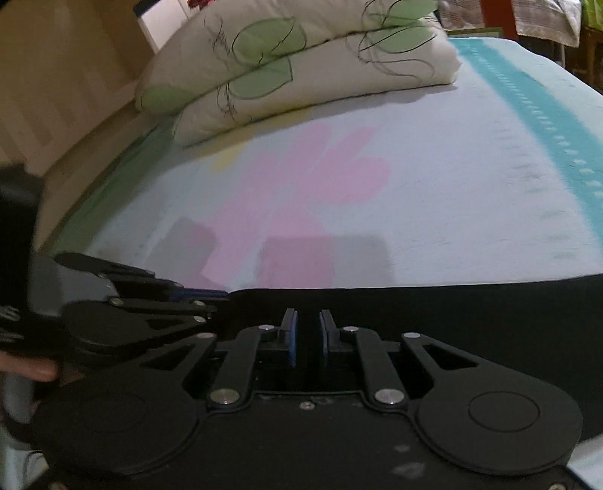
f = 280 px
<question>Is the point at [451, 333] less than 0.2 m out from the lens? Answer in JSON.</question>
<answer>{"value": true}</answer>
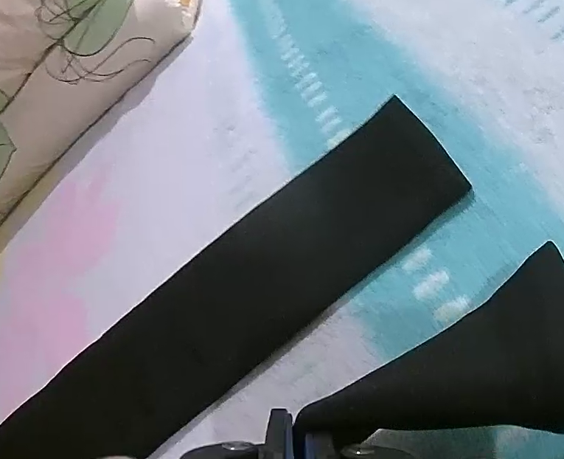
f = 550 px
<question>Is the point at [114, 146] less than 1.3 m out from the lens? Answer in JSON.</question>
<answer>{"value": true}</answer>
